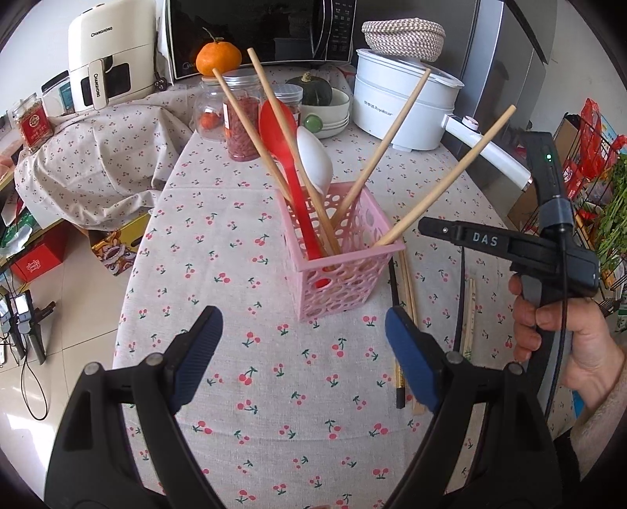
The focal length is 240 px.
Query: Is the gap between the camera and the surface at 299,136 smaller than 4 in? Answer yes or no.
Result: No.
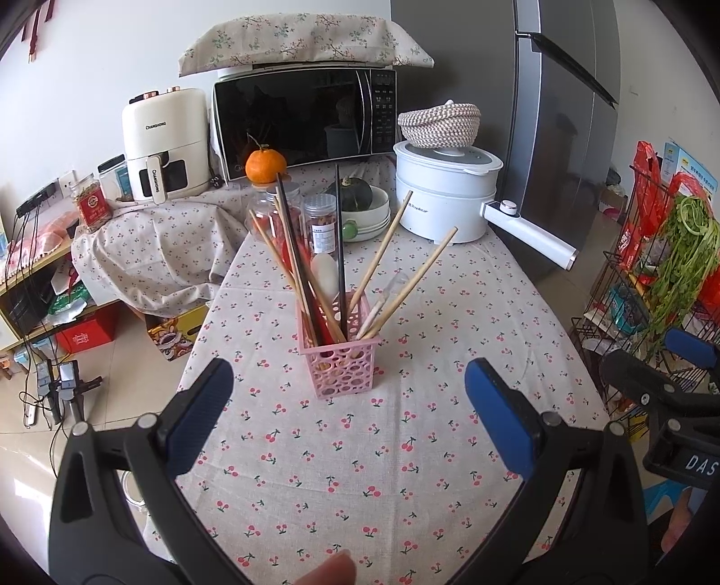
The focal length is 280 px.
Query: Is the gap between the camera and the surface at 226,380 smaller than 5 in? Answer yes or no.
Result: Yes.
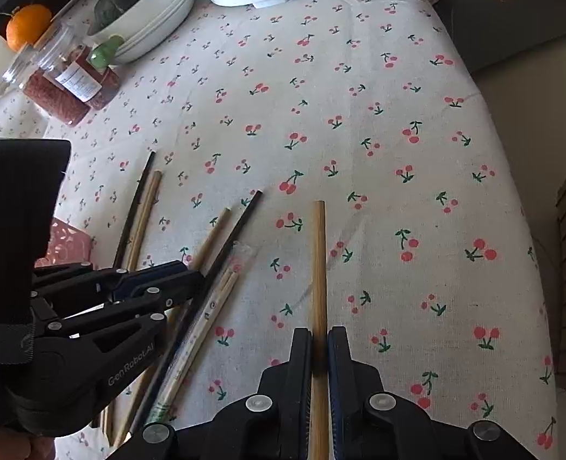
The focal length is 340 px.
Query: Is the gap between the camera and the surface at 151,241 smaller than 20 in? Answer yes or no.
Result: Yes.
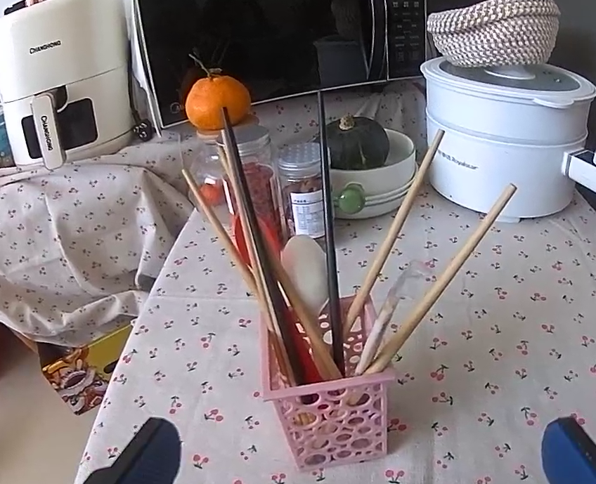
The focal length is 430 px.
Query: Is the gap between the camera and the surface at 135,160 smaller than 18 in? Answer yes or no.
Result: No.
